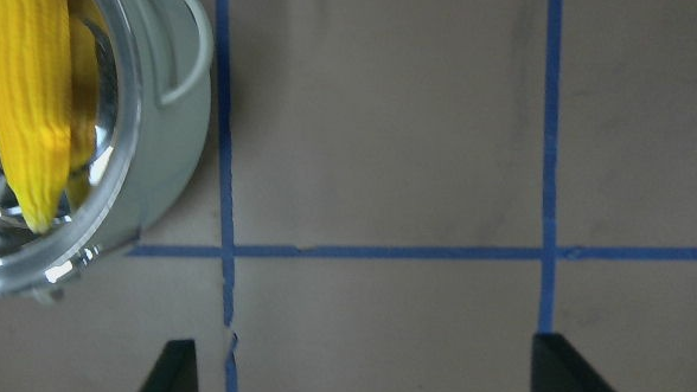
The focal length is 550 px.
Query: left/right distance from the fingertips to the pot at pixel x=162, y=162
Measure in centimeters.
Result: left by 10.9 cm
Query: For the gripper to line up with the pot at pixel x=162, y=162, what vertical move in the gripper's own frame is needed? Measure in centimeters.
Result: up by 3.3 cm
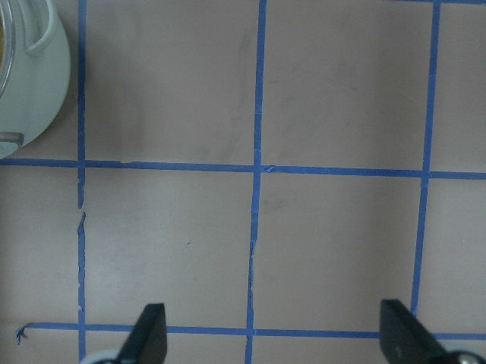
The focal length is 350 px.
Query: left/right distance from the fingertips to the pot at pixel x=30, y=76
Measure in centimeters.
Result: left by 24.1 cm
Query: For the gripper to line up with the pot at pixel x=30, y=76, what vertical move in the gripper's own frame is needed? Measure in centimeters.
Result: up by 14.9 cm
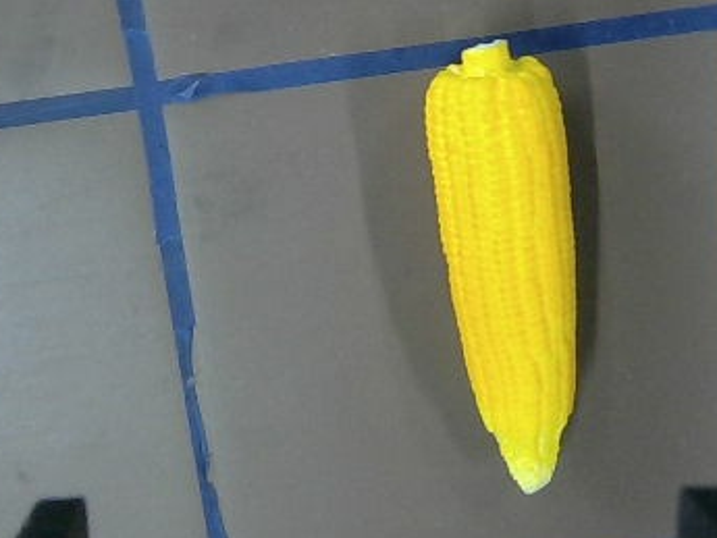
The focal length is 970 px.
Query: left/right distance from the fingertips to the corn at pixel x=508, y=271
Measure in centimeters.
Result: right by 6.2 cm
